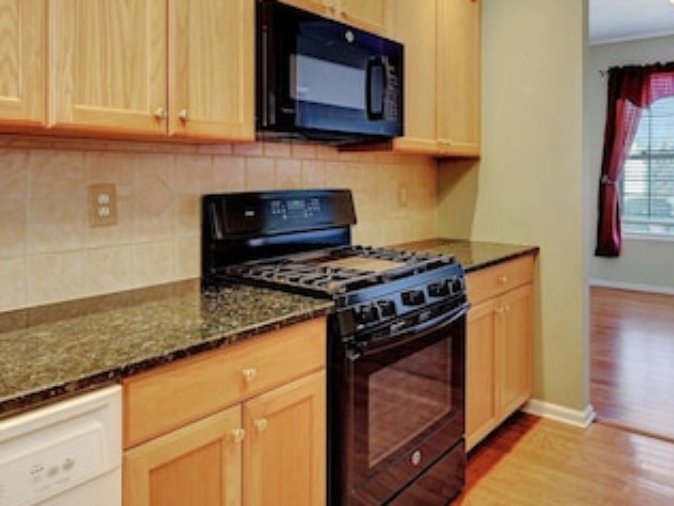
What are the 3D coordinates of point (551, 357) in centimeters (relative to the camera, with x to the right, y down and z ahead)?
(113, 53, 295)

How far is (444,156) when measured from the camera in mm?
3187

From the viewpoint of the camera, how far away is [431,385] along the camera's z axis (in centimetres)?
211

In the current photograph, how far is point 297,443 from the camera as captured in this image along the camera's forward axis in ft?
5.42

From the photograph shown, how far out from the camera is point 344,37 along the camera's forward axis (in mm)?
2051

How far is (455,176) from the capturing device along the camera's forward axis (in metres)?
3.23

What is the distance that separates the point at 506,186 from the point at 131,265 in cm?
198

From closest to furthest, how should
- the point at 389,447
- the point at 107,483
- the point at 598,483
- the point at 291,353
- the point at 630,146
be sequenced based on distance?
the point at 107,483, the point at 291,353, the point at 389,447, the point at 598,483, the point at 630,146

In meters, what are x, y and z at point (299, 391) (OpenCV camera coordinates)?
(-0.09, 0.37, 1.63)

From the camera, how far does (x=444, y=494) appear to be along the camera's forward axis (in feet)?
7.33

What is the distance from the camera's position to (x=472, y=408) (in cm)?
249

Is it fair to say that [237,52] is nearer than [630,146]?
Yes

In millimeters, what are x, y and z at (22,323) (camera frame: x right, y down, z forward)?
(-772, 162, 1513)

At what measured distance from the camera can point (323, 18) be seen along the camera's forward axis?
1.97m

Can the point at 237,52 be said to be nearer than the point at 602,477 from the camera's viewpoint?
Yes

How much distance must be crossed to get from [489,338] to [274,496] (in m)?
1.32

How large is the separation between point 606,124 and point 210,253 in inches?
206

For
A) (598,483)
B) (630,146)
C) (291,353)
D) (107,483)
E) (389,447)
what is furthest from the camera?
(630,146)

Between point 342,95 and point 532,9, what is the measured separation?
1.42m

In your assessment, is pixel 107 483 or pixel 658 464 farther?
pixel 658 464

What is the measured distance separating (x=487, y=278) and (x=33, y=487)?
1878mm

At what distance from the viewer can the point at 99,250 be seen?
180 cm

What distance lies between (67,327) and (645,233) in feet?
19.6
